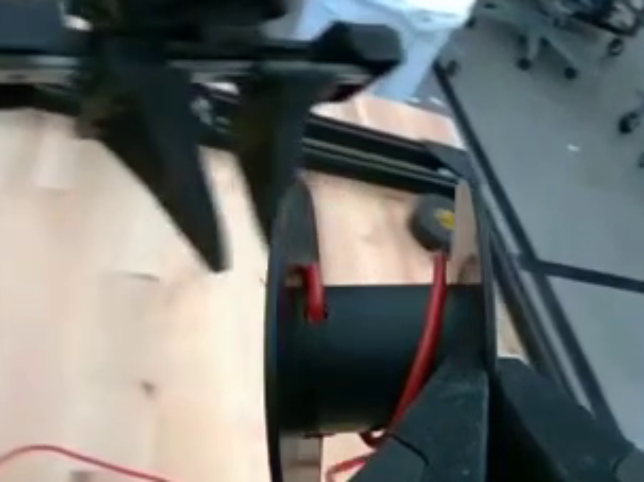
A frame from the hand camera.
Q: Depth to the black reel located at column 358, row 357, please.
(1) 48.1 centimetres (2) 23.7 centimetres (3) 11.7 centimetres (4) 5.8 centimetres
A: (3) 11.7 centimetres
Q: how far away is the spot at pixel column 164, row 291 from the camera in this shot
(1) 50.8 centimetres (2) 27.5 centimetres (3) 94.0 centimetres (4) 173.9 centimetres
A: (1) 50.8 centimetres
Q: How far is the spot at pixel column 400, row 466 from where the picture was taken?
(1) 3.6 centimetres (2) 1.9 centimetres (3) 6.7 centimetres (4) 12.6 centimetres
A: (3) 6.7 centimetres
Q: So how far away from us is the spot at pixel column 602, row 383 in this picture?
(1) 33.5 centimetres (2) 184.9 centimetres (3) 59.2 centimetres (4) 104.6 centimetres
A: (2) 184.9 centimetres
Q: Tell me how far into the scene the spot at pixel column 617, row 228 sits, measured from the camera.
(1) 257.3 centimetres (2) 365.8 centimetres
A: (1) 257.3 centimetres
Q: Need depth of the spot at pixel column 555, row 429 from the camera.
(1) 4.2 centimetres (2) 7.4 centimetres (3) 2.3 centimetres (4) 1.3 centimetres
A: (2) 7.4 centimetres
